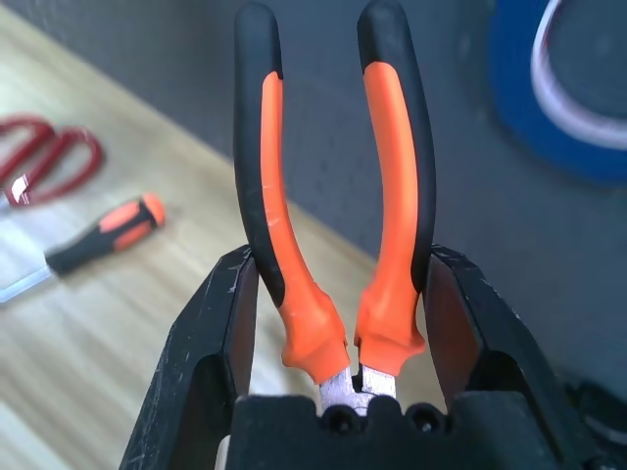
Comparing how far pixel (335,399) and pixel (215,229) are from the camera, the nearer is pixel (335,399).
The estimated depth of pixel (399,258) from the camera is 10.4 centimeters.
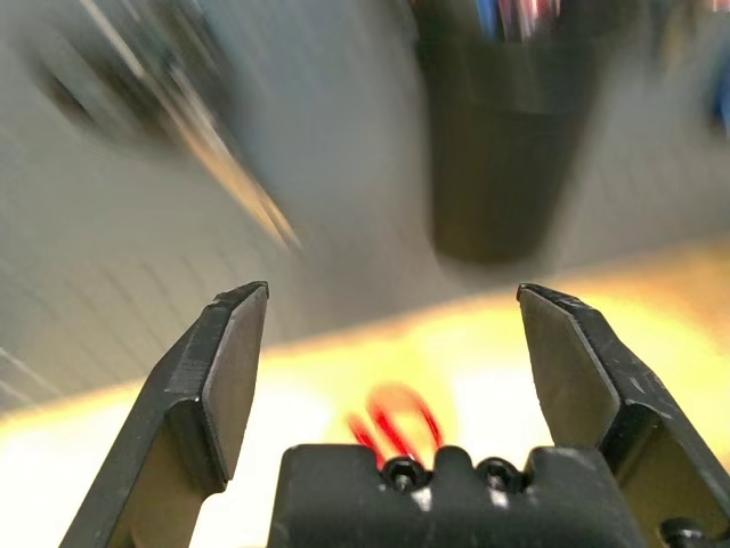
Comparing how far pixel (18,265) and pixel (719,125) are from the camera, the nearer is pixel (18,265).
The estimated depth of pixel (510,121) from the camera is 15.4 centimeters.
